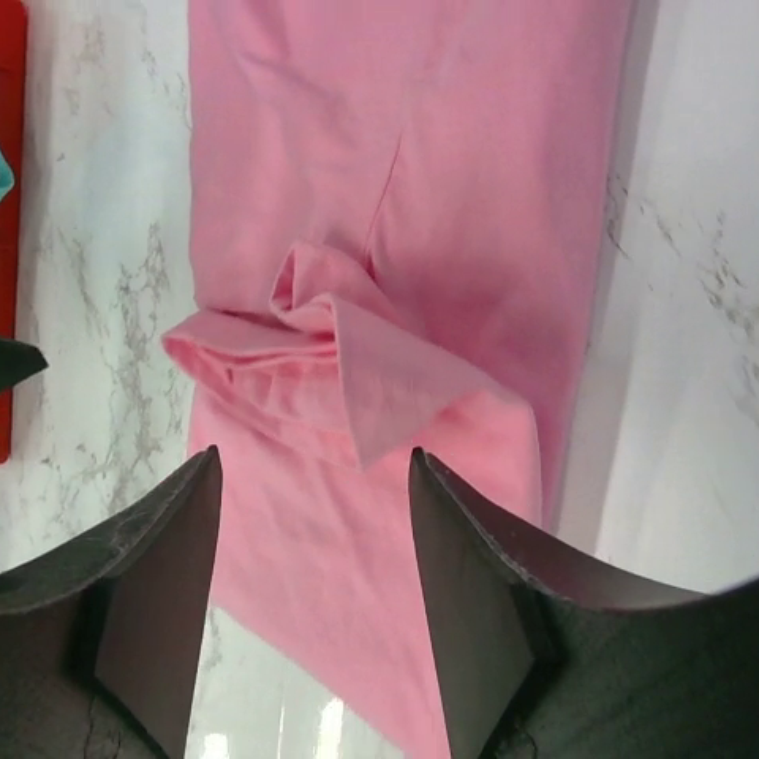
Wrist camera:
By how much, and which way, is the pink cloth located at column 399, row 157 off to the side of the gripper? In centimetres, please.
Right by 3.5 centimetres
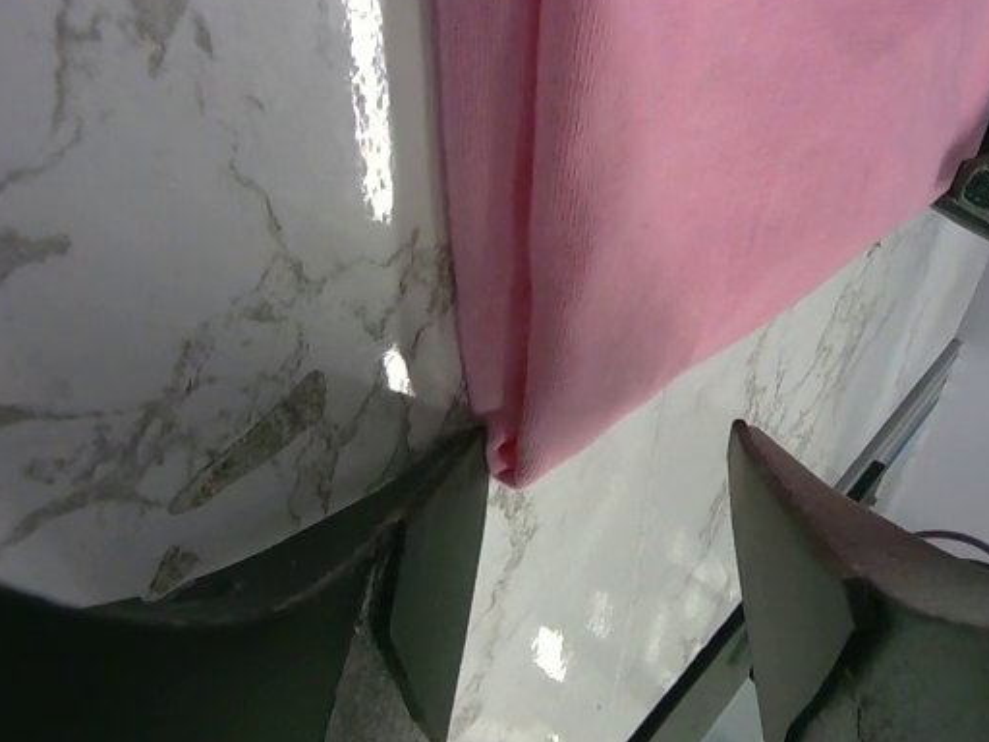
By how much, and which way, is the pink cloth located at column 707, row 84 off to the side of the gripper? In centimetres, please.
Right by 1.8 centimetres
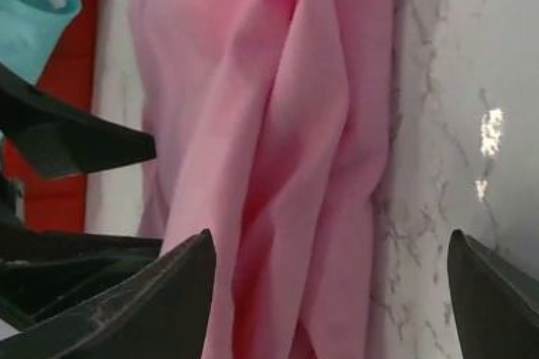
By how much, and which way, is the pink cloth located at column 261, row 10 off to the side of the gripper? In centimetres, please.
Left by 2.1 centimetres
